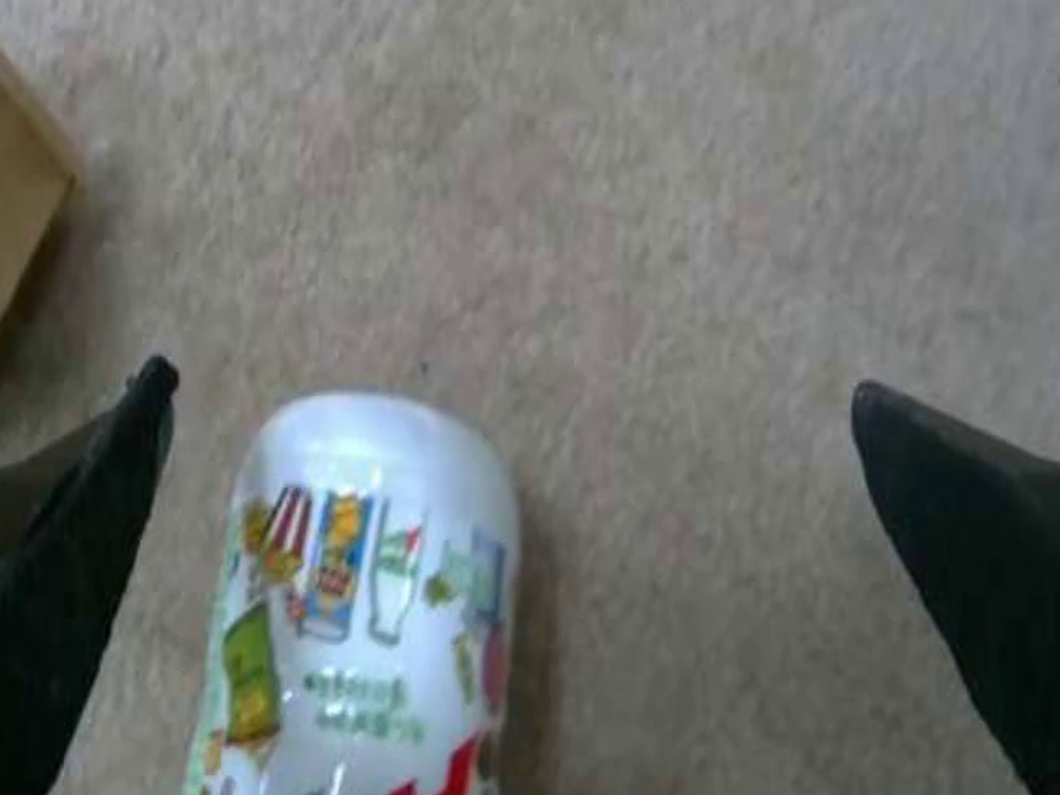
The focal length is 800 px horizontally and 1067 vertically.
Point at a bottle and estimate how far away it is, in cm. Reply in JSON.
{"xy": [359, 653], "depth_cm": 11.7}
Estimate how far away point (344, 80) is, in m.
0.197
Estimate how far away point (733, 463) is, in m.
0.172
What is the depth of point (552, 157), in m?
0.190
